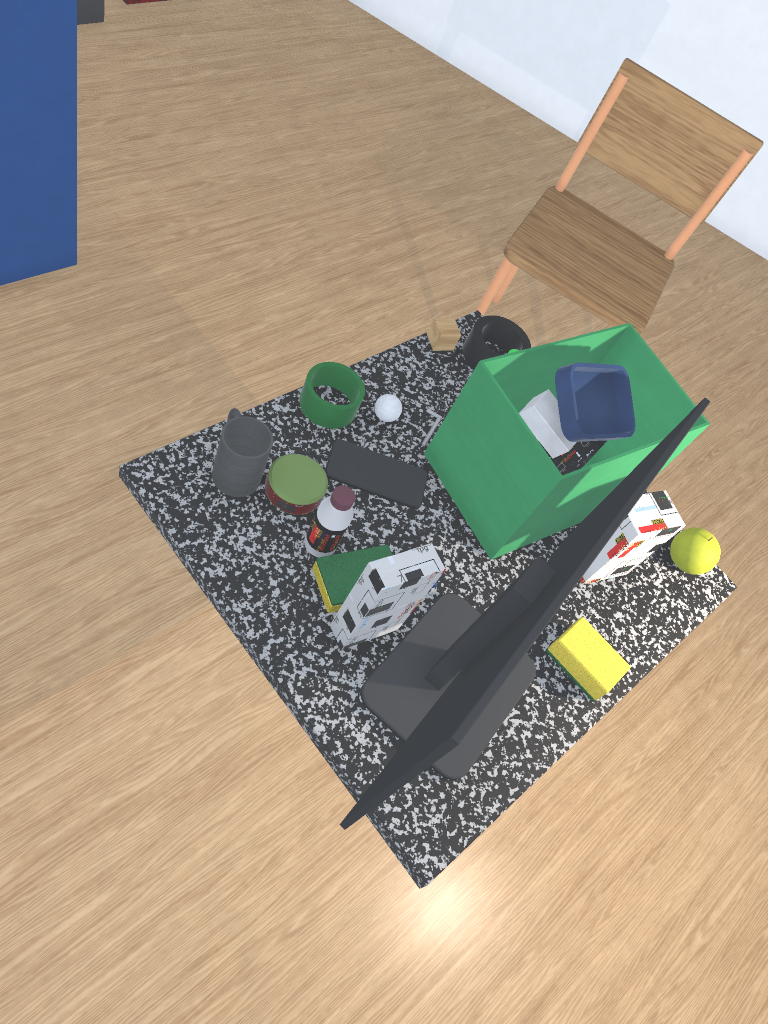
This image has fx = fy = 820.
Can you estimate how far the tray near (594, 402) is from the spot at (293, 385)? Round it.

approx. 1.3 meters

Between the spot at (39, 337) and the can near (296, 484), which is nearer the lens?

the can near (296, 484)

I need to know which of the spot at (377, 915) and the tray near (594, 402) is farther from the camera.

the spot at (377, 915)

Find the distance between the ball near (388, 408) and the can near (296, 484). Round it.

approx. 0.2 meters

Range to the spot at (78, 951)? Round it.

approx. 1.5 meters

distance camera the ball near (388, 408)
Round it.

approx. 1.3 meters

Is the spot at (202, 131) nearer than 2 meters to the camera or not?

no

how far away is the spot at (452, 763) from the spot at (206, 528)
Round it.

approx. 0.4 meters

